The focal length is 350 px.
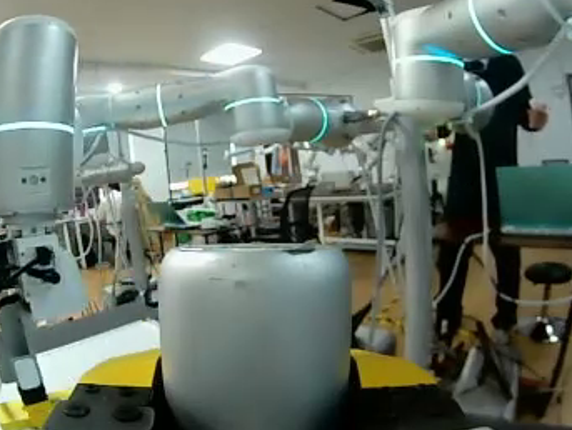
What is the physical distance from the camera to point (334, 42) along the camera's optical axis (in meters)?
4.114

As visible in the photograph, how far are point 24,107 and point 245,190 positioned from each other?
14.266 feet

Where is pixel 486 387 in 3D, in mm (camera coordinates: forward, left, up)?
(903, -649, -555)

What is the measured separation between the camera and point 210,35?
11.407ft

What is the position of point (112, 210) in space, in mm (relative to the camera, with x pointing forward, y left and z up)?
(4248, 2272, 42)

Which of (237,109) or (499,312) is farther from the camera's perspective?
(499,312)

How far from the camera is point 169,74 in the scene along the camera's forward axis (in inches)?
172.81

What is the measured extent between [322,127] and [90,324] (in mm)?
780

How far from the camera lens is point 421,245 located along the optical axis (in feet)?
3.370

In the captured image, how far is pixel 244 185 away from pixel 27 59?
173.17 inches

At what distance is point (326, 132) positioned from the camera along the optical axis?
93.4cm

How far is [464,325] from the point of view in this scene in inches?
71.16

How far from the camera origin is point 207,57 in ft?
13.434

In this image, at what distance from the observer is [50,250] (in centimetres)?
24.9

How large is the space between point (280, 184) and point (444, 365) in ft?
13.544

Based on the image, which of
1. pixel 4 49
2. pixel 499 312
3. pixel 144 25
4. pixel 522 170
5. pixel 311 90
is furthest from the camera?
pixel 311 90

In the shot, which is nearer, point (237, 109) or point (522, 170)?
point (237, 109)

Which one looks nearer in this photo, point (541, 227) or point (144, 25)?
point (541, 227)

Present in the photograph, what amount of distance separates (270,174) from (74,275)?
5.301 metres

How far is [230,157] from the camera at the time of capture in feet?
16.637

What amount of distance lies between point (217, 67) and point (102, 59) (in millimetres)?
1661

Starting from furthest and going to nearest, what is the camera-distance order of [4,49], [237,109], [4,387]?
[237,109], [4,387], [4,49]

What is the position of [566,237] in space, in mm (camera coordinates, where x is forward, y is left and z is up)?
(946, -983, -87)
